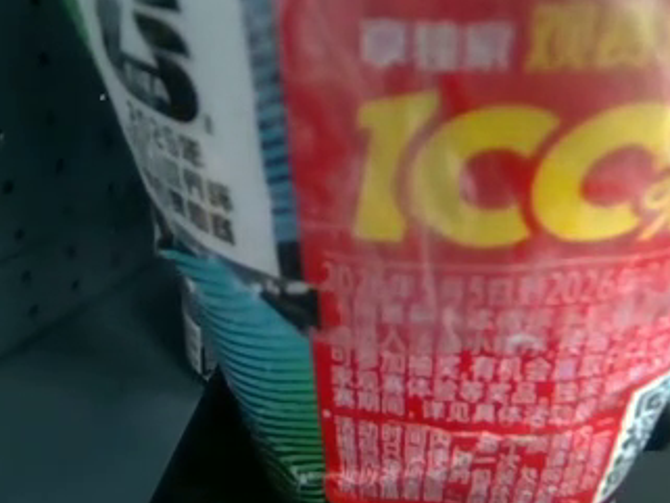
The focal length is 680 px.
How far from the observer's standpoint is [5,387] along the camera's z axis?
1.034ft

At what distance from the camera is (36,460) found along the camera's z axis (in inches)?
11.50

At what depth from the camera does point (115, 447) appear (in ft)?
0.997

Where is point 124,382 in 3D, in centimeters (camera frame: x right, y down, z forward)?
(-10.1, 6.4, 33.0)

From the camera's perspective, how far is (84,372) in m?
0.329

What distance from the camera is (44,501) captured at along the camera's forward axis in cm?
27.9

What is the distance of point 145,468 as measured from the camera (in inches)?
11.78

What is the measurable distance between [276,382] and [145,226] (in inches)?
12.61

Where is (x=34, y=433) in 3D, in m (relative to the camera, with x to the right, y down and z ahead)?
(-0.133, 0.080, 0.302)

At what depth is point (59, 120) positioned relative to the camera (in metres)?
0.286

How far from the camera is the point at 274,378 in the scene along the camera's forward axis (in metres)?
0.060

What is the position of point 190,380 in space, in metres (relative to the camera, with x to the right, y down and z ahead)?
(-0.071, 0.065, 0.339)

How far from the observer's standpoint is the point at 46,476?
11.31 inches
